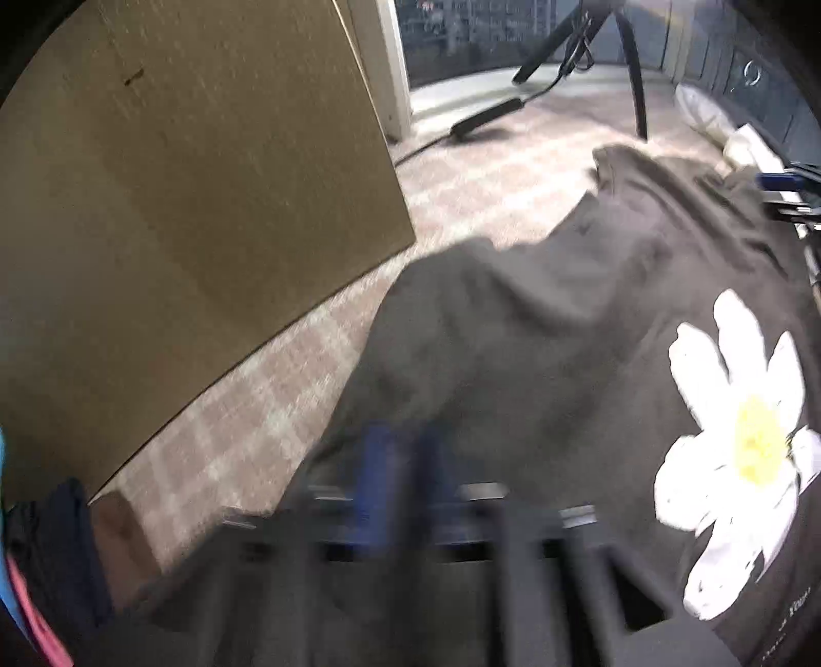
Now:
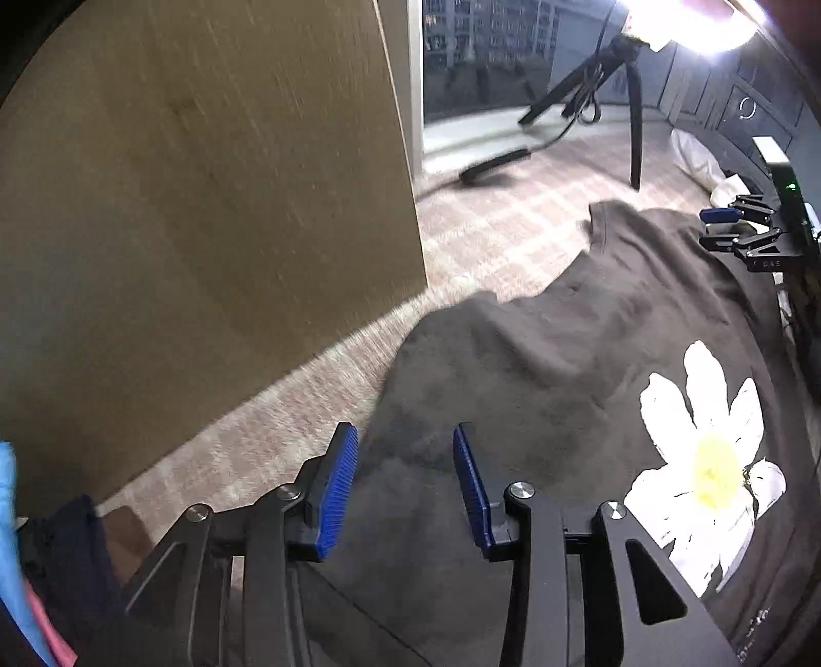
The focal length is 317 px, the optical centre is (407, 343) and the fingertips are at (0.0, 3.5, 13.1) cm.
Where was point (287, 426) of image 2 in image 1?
[266, 398]
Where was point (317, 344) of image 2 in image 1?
[297, 308]
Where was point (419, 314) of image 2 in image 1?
[404, 266]
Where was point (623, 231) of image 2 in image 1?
[633, 176]
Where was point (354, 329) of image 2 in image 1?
[336, 290]
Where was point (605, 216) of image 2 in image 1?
[611, 160]
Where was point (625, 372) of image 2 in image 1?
[649, 322]
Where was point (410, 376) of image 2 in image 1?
[393, 335]
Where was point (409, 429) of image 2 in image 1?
[394, 394]
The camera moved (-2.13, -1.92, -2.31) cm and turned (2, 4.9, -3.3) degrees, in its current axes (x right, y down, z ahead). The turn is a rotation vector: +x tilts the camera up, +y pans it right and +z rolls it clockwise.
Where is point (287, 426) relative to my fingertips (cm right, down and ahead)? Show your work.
Match in image 1: (266, 398)
Lens distortion: small
Without the rotation = (266, 398) rotated by (-2, -4.9, 3.3) degrees = (228, 403)
Shift in x = 228 − 287 = -59 px
Pixels from centre = 228 − 407 = -179 px
Depth = (focal length × move right − pixels from centre × move ahead) ÷ shift = (317 × (-2.13) − (-179) × (-2.31)) ÷ (-59) = (-675.21 − 413.49) ÷ (-59) = -1088.7 ÷ (-59) = 18.5 cm
Right of the camera ≈ -7.6 cm
Down from the camera ≈ 5.3 cm
From the fingertips = (right, down, depth) − fingertips = (-7.6, 5.3, 18.5) − (0.0, 3.5, 13.1) = (-7.6, 1.8, 5.4) cm
Would the fingertips close on that exact spot? no
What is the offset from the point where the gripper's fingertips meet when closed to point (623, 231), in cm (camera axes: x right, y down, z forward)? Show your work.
Match in image 1: (633, 176)
Lens distortion: too large to triangulate
Depth ≈ 23.1 cm
Right of the camera ≈ 20.2 cm
Down from the camera ≈ -10.4 cm
From the fingertips = (right, down, depth) − fingertips = (20.2, -10.4, 23.1) − (0.0, 3.5, 13.1) = (20.2, -13.9, 10.0) cm
Would the fingertips close on that exact spot? no
